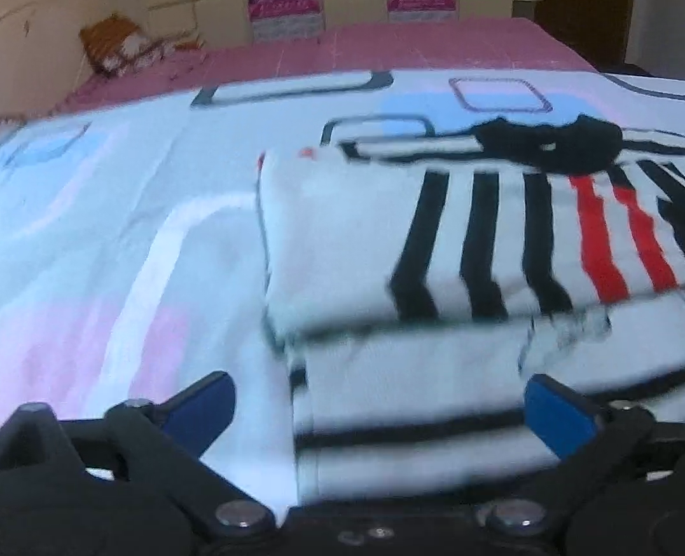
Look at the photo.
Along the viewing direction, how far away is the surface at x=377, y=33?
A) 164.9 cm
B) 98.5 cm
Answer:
A)
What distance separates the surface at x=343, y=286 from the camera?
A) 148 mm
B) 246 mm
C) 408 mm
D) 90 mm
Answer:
B)
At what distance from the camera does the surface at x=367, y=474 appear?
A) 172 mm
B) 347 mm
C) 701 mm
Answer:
A)
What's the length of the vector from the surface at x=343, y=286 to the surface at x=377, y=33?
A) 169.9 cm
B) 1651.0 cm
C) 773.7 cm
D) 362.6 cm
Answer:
A)
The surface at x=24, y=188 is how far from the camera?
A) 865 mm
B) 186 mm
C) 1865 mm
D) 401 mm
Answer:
D)
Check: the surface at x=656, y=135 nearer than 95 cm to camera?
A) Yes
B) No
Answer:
A)
